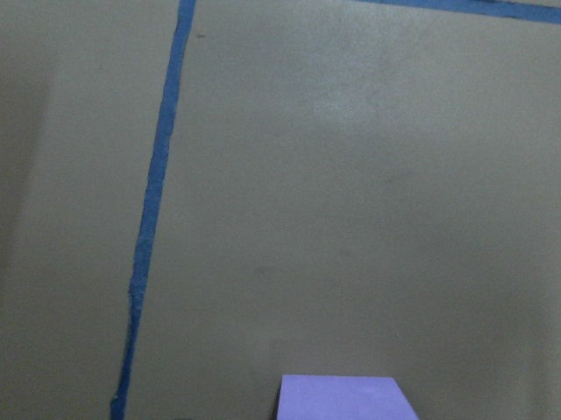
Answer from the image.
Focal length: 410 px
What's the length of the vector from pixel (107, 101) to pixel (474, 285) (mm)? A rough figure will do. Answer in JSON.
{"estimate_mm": 236}
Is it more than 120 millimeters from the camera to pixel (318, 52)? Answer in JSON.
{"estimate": true}
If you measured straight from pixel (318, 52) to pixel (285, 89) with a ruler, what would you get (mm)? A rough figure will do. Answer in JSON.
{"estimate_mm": 30}
